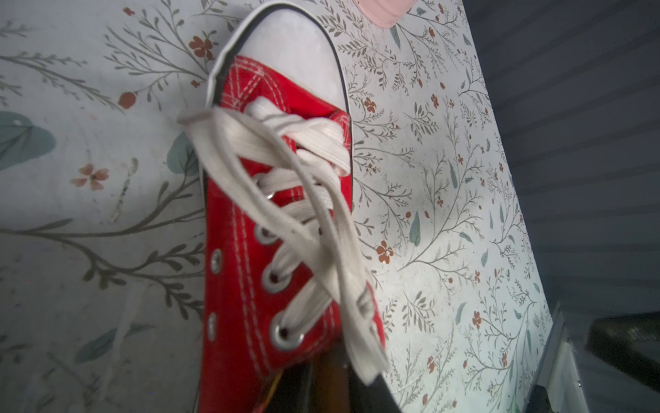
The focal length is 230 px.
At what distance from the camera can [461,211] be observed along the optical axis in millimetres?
284

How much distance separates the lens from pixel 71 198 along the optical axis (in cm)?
9.3

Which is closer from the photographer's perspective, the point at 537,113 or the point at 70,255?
the point at 70,255

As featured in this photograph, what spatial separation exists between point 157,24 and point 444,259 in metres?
0.283

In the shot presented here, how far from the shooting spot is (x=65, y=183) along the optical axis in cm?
9.3

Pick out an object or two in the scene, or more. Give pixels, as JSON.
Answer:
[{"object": "brown strip", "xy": [328, 382]}]

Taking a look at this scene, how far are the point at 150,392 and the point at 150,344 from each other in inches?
0.69

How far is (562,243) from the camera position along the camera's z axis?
434mm

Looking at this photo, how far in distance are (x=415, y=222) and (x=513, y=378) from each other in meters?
0.249

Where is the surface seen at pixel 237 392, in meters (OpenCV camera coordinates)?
(-0.029, 0.054, 0.072)

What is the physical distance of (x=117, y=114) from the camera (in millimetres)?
106

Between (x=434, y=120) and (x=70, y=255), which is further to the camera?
(x=434, y=120)

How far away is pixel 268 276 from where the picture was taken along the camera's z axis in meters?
0.072

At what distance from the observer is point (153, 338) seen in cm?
10.0

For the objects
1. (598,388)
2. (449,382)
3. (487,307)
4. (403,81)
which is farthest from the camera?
(598,388)

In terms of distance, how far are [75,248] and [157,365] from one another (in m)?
0.056

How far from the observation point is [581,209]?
406 mm

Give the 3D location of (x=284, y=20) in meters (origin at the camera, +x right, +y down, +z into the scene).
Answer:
(-0.031, -0.121, 0.161)
